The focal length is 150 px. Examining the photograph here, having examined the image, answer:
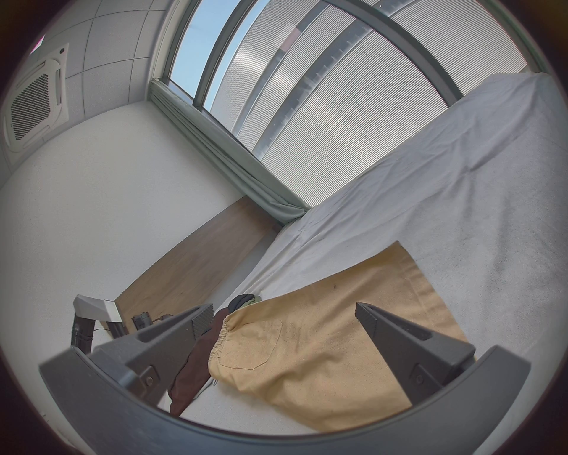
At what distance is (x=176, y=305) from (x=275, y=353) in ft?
2.76

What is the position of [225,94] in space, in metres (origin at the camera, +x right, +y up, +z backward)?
(-0.531, 1.223, -1.084)

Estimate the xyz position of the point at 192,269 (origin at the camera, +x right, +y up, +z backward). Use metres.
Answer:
(-0.587, -0.267, -0.887)

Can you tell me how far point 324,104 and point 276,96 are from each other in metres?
0.38

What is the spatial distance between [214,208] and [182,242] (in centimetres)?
39.0

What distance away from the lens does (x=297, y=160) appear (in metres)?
1.13

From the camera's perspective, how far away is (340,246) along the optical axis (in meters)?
0.40

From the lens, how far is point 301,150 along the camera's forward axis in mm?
1076

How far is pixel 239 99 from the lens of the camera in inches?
41.74

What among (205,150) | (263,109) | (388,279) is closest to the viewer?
(388,279)

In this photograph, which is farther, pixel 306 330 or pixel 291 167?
pixel 291 167

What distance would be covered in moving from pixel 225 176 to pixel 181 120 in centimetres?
79.3

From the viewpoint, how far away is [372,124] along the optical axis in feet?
2.50

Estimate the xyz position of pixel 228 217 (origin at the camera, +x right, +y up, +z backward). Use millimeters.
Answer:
(-442, 85, -1211)

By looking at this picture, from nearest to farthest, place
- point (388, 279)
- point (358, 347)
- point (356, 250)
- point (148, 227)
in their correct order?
1. point (358, 347)
2. point (388, 279)
3. point (356, 250)
4. point (148, 227)

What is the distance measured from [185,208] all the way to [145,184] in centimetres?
40.8

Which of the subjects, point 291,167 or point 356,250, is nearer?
point 356,250

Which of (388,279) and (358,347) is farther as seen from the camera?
(388,279)

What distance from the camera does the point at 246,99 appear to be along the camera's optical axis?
1.03 meters

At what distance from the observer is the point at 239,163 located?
47.48 inches

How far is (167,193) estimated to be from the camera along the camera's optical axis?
1.02 m

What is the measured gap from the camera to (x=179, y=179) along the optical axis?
1.12 metres

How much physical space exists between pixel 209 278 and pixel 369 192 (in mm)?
1007
